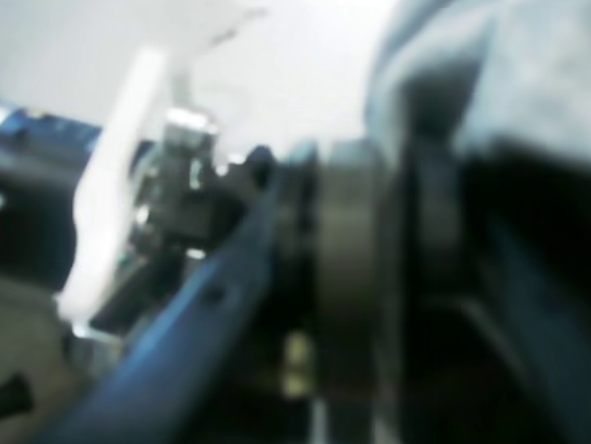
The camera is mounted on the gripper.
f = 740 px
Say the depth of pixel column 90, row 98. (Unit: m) 0.446
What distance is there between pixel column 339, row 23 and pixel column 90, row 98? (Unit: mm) 168
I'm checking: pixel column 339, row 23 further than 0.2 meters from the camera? Yes.
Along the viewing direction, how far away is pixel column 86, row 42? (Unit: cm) 47.6
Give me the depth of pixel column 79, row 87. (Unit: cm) 45.6
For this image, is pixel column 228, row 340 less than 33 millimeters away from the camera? No.
